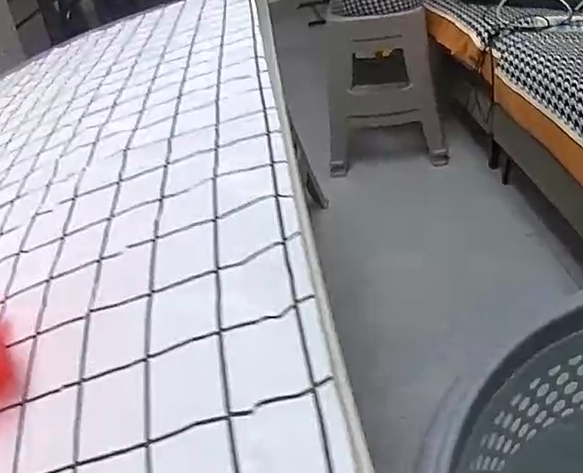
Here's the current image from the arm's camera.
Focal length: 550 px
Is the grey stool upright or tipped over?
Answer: The grey stool is standing upright on the floor.
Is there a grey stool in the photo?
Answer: Yes, there is.
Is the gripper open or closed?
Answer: Can't tell; the gripper isn't clearly visible.
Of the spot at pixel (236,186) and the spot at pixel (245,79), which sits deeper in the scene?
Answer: spot at pixel (245,79)
